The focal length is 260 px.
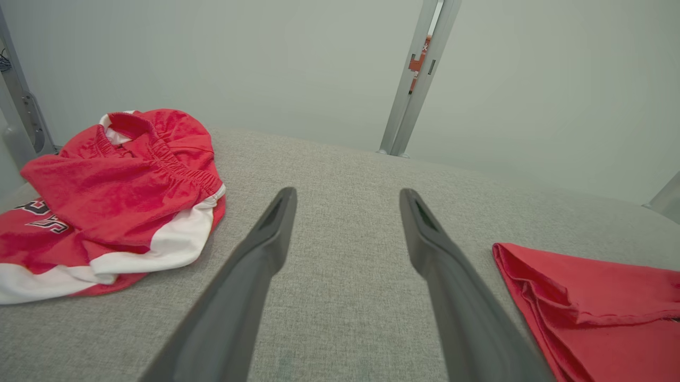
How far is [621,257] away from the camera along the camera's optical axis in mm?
311

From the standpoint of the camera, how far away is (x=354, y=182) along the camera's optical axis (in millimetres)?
330

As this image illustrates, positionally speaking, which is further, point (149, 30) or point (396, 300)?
point (149, 30)

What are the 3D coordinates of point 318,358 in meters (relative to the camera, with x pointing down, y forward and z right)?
(0.113, 0.161, -0.013)

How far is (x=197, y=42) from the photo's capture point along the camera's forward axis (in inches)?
23.94

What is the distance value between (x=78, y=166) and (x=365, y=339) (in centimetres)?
26.0

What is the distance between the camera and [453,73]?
649 mm

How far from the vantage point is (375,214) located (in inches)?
11.13

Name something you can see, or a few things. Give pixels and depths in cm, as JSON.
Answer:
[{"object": "metal post", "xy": [414, 79], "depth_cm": 65.7}]

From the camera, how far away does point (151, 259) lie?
17.6 centimetres

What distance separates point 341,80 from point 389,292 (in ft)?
1.866

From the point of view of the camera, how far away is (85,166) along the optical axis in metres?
0.203

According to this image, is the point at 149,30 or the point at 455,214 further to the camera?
the point at 149,30

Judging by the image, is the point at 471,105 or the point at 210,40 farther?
the point at 471,105

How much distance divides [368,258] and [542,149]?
0.800m

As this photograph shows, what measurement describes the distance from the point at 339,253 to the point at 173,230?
0.133 m

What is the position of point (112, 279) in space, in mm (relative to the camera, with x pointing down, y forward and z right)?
(66, 167, -152)

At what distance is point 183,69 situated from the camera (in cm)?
64.0
